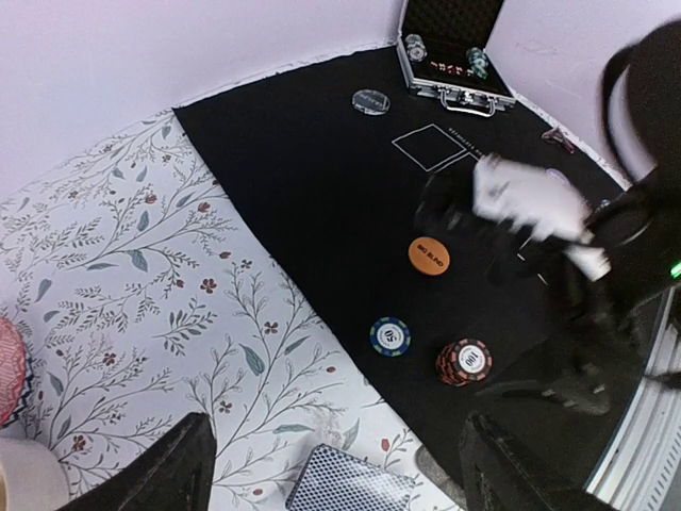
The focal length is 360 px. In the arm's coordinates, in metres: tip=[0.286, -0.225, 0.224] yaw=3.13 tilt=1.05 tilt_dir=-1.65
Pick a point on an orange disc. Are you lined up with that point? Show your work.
Orange disc: pixel (429, 256)
Where the gripper would land, going straight down: (310, 456)
Error right in the picture ≈ 0.124 m
Error up in the picture ≈ 0.207 m
Picture right, in the arm's axes = (cos(yaw), sin(yaw)) = (cos(3.13), sin(3.13)) = (-1.000, 0.012)
Picture up, in the arm's axes = (-sin(yaw), cos(yaw)) = (-0.012, -1.000)
Move = error right · picture right + error up · picture up = 0.124 · (-1.000, 0.012) + 0.207 · (-0.012, -1.000) = (-0.126, -0.206) m
Goal = tip + move = (0.286, -0.225) + (-0.126, -0.206) = (0.160, -0.431) m
Distance to move = √((-0.126)² + (-0.206)²) = 0.241 m
Lined up (within 0.02 m)? 0.241 ≥ 0.02, so no
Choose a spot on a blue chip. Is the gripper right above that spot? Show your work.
Blue chip: pixel (391, 338)
Where the gripper would land, going straight down: (310, 456)
Error right in the picture ≈ 0.074 m
Error up in the picture ≈ 0.113 m
Picture right, in the arm's axes = (cos(yaw), sin(yaw)) = (cos(3.13), sin(3.13)) = (-1.000, 0.012)
Picture up, in the arm's axes = (-sin(yaw), cos(yaw)) = (-0.012, -1.000)
Move = error right · picture right + error up · picture up = 0.074 · (-1.000, 0.012) + 0.113 · (-0.012, -1.000) = (-0.075, -0.112) m
Goal = tip + move = (0.286, -0.225) + (-0.075, -0.112) = (0.211, -0.337) m
Distance to move = √((-0.075)² + (-0.112)²) = 0.135 m
Lined up (within 0.02 m)? 0.135 ≥ 0.02, so no
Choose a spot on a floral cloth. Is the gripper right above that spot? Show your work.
Floral cloth: pixel (150, 306)
Where the gripper would land, going straight down: (310, 456)
Error right in the picture ≈ -0.166 m
Error up in the picture ≈ 0.130 m
Picture right, in the arm's axes = (cos(yaw), sin(yaw)) = (cos(3.13), sin(3.13)) = (-1.000, 0.012)
Picture up, in the arm's axes = (-sin(yaw), cos(yaw)) = (-0.012, -1.000)
Move = error right · picture right + error up · picture up = -0.166 · (-1.000, 0.012) + 0.130 · (-0.012, -1.000) = (0.164, -0.132) m
Goal = tip + move = (0.286, -0.225) + (0.164, -0.132) = (0.450, -0.357) m
Distance to move = √(0.164² + (-0.132)²) = 0.211 m
Lined up (within 0.02 m)? 0.211 ≥ 0.02, so no
